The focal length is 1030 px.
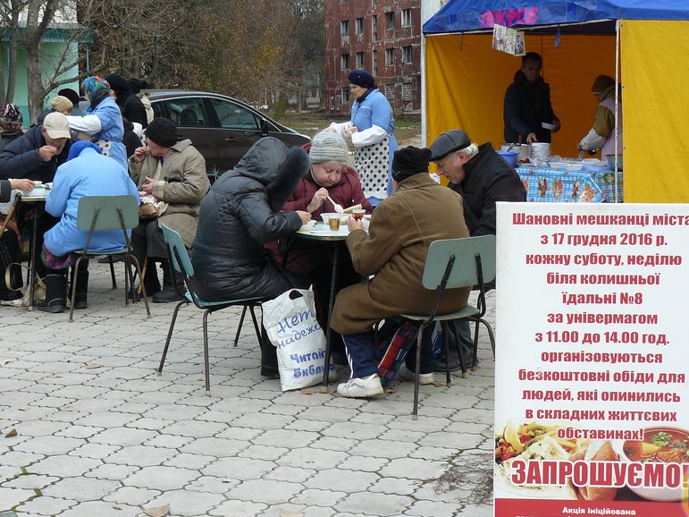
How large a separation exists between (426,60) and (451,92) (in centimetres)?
52

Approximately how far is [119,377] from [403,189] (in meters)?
2.18

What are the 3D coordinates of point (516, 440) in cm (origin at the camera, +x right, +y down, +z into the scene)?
(57, 60, 340)

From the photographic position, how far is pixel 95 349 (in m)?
6.98

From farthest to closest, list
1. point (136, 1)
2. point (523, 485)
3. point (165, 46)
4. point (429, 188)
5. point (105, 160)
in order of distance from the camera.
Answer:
point (165, 46)
point (136, 1)
point (105, 160)
point (429, 188)
point (523, 485)

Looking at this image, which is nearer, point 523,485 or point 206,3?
point 523,485

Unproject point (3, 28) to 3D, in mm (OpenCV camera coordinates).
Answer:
(-7729, -5210, 23247)

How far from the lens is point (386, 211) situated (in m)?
5.37

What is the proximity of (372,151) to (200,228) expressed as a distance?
3780 millimetres

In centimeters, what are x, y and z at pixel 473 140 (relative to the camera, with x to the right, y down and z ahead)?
(156, -142, 1242)

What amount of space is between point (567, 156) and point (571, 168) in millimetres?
3614

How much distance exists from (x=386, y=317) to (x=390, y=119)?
14.1ft

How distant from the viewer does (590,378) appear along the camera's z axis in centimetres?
338

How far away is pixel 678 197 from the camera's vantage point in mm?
9327

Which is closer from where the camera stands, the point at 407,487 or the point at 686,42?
the point at 407,487

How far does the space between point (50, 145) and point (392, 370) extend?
435 centimetres

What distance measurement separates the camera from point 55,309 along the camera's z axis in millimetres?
8115

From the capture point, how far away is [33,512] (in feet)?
13.8

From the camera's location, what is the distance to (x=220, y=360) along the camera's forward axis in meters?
6.65

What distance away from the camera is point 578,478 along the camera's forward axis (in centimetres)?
336

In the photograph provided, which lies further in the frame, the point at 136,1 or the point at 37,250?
the point at 136,1

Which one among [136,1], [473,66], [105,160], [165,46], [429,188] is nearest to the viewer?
[429,188]

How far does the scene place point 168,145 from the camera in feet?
26.7
